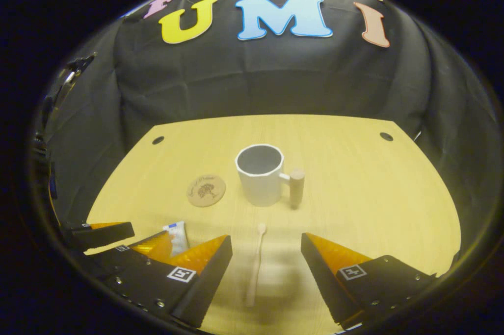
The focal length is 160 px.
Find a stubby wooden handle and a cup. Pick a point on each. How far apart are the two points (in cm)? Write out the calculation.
Stubby wooden handle: at (296, 187), depth ≈ 22.5 cm
Cup: at (260, 175), depth ≈ 21.8 cm
Offset across the image ≈ 5.4 cm
Depth offset = 22.5 - 21.8 = 0.7 cm
Total distance = √(offset across the image² + depth offset²) = √(5.4² + 0.7²) = 5.4 cm
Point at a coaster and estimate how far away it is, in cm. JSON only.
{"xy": [206, 190], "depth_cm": 32.0}
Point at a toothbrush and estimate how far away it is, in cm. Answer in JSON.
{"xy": [253, 287], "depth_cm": 18.7}
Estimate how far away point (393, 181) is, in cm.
30.7
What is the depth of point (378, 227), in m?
0.237
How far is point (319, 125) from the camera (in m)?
0.514
